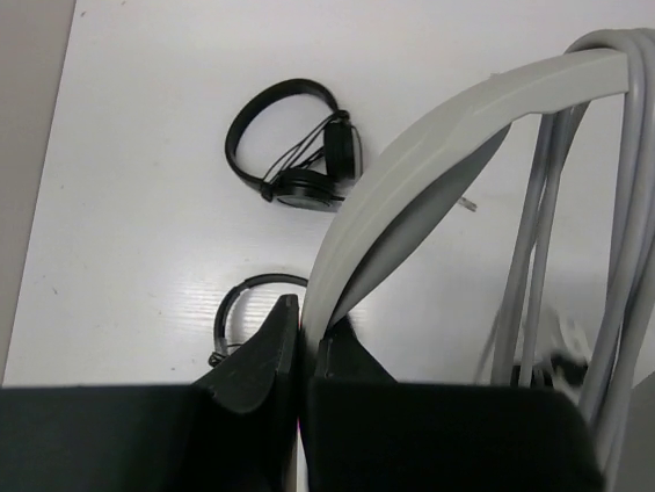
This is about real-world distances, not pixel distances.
how far the point at x=209, y=26 from the point at x=496, y=188 0.434 m.
What's the range from the camera to the point at x=209, y=26? 0.620 m.
Which sits closer to the camera, the point at x=349, y=424 or the point at x=373, y=326, in this frame? The point at x=349, y=424.
Need to know how much deeper the point at x=496, y=188 is than the point at x=552, y=363. 0.219 m.
Estimate depth: the point at x=296, y=373. 0.105 m.
